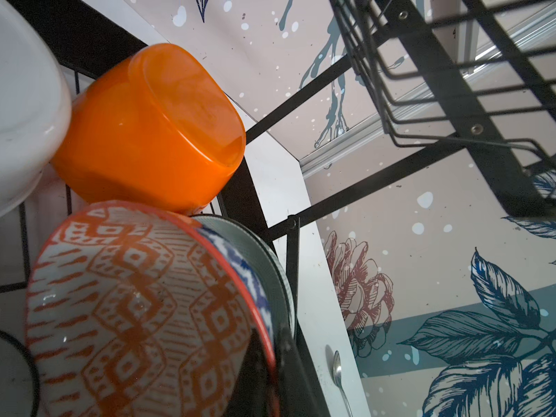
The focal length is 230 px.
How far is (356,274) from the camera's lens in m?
0.567

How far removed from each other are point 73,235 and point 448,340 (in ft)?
1.877

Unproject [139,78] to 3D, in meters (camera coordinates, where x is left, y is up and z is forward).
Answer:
(0.073, 0.064, 0.120)

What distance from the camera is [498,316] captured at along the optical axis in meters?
0.415

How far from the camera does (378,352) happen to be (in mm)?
503

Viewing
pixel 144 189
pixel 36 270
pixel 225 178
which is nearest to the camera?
pixel 36 270

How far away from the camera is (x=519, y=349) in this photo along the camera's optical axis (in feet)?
1.291

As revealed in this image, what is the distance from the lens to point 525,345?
0.391 meters

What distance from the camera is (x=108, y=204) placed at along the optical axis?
84mm

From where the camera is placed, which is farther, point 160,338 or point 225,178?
point 225,178

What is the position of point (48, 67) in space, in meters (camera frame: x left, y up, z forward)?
(0.107, 0.062, 0.105)

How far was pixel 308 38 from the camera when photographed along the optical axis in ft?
1.422

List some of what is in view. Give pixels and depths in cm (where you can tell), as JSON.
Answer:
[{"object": "teal bowl", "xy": [260, 242]}, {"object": "blue-patterned bowl", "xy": [251, 280], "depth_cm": 8.1}]

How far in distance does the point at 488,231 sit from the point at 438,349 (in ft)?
0.737

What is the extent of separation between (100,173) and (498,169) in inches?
9.22

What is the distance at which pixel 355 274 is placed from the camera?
0.568 metres

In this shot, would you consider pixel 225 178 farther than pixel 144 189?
Yes

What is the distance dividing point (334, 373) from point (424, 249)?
301 millimetres
